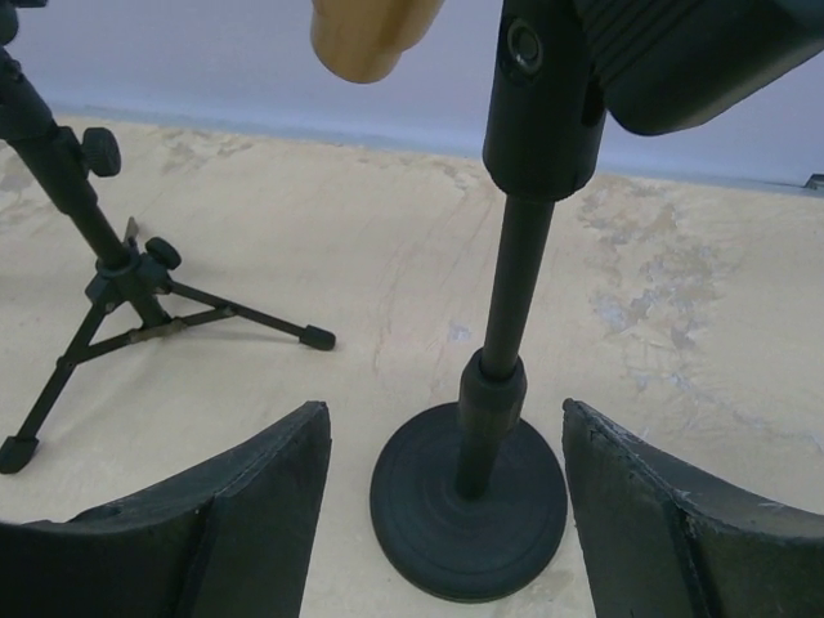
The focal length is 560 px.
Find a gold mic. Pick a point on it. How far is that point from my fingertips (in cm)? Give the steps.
Where the fingertips would meet: at (446, 415), depth ~ 14.8 cm
Gold mic: at (367, 34), depth ~ 13.4 cm
Forward = object depth - fingertip depth = 13.4 - 14.8 = -1.4 cm
Right of the fingertips ~ -1.9 cm
Down from the fingertips ~ -9.4 cm
Straight-line distance = sqrt(forward**2 + right**2 + down**2) = sqrt((-1.4)**2 + (-1.9)**2 + (-9.4)**2) = 9.7 cm
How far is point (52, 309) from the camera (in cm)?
37.4
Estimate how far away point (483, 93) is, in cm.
47.0
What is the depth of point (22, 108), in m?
0.223
